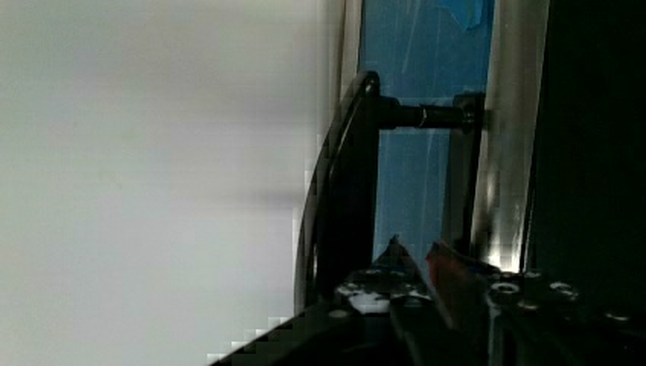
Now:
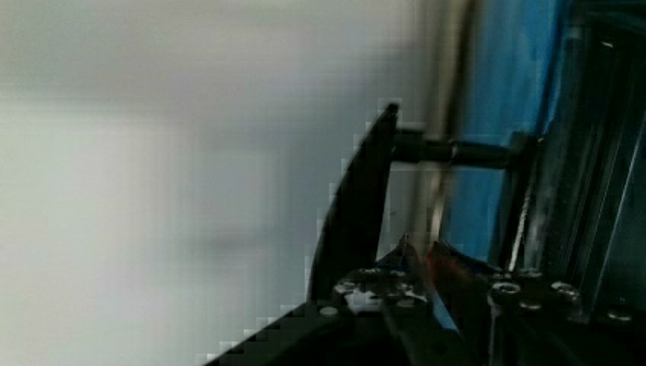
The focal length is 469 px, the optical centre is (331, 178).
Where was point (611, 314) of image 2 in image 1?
on the gripper
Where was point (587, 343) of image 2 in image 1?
on the gripper
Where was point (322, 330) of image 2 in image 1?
on the gripper
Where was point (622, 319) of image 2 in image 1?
on the gripper
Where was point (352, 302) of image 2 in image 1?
on the gripper
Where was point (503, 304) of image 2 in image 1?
on the gripper
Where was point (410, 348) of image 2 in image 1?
on the gripper
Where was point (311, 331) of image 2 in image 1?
on the gripper
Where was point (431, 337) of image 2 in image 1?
on the gripper
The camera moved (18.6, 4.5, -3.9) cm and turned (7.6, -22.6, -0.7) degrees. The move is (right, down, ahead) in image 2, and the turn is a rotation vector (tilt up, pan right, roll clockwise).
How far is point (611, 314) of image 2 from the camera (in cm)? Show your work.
Match in image 1: it moves with the camera, so can't triangulate
Depth ≈ 11.1 cm
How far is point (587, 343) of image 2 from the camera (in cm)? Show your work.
Match in image 1: it moves with the camera, so can't triangulate
Depth ≈ 8.9 cm
